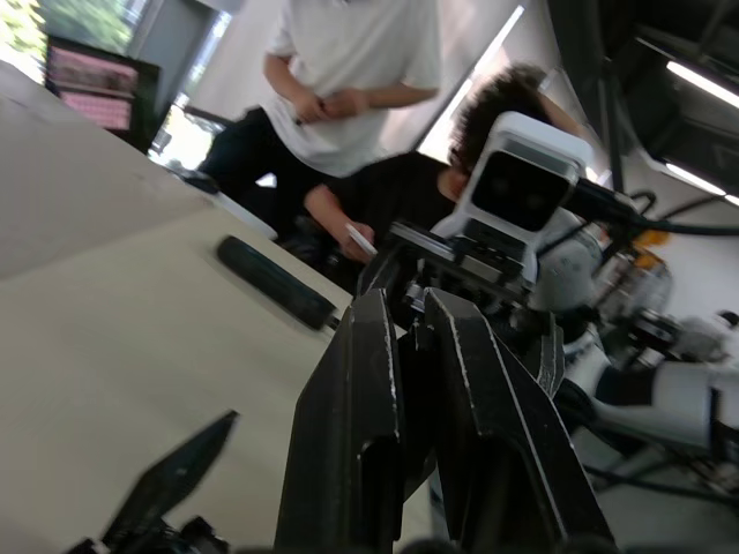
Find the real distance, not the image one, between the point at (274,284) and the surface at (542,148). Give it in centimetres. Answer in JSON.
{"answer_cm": 40.9}

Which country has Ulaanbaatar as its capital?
Mongolia

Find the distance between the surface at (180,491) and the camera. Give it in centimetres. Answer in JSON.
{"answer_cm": 16.3}

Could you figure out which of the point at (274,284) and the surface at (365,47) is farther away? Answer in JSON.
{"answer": "surface at (365,47)"}

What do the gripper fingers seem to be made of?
Black plastic or coated metal

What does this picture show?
A tilted view past dark gripper fingers shows a pale tabletop with a black object on it, a white robot arm, and two people nearby.

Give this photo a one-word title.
Robotics

